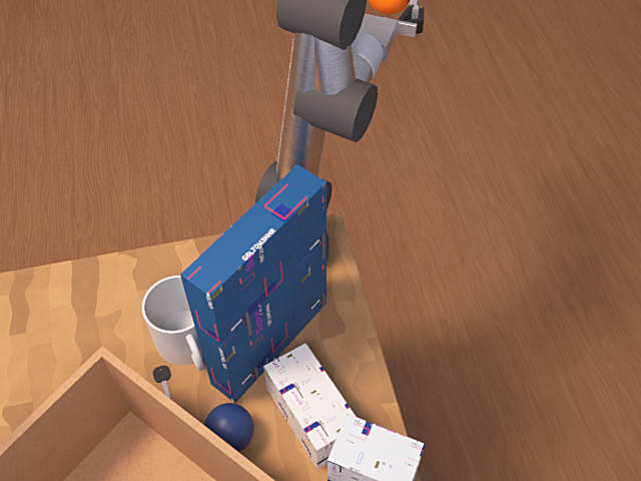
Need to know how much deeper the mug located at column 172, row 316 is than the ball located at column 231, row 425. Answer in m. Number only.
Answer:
0.16
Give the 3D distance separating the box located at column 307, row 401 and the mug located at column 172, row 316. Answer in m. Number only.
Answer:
0.27
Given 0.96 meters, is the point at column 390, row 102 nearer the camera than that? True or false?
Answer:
false
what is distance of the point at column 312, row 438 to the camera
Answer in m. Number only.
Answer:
0.97
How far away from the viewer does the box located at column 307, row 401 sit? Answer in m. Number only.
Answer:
1.00
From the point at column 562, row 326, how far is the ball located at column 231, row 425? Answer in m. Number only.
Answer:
1.11
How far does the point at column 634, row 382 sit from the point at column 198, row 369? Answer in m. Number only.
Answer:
1.15
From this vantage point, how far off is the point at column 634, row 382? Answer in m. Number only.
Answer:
1.77
